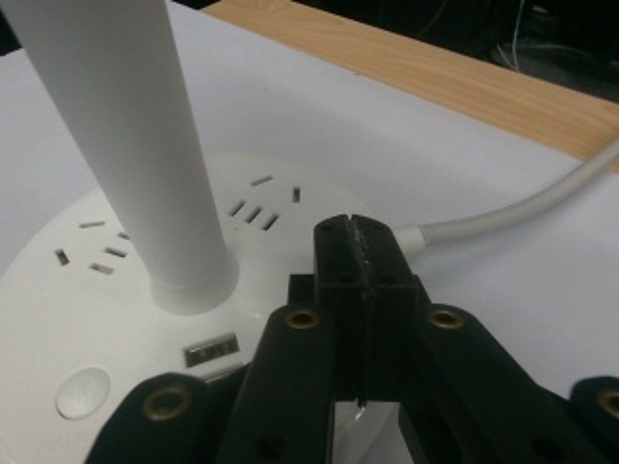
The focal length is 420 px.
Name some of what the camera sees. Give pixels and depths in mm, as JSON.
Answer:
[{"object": "straight stem", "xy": [124, 136], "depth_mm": 71}, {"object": "round button", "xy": [80, 393], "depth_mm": 97}]

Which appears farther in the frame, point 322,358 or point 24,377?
point 24,377

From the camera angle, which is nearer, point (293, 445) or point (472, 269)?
point (293, 445)

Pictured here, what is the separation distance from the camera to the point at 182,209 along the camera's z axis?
8.8 cm

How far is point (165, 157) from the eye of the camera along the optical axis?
0.078m

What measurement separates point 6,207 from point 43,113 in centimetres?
7.7

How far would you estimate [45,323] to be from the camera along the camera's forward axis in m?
0.109

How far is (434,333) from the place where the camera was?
0.066 m

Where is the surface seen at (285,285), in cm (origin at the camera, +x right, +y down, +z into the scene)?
(-0.7, 1.4, 11.4)

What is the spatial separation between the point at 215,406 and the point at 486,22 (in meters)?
1.562

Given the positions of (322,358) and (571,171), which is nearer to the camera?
(322,358)

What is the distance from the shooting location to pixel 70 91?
6.5 cm

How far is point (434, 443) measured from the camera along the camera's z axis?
64mm

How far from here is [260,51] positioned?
0.891 ft

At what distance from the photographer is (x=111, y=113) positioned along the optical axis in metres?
0.068

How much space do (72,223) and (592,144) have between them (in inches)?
10.06

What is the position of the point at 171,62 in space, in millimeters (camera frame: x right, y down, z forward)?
(-23, -28, 70)

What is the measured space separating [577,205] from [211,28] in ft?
0.841
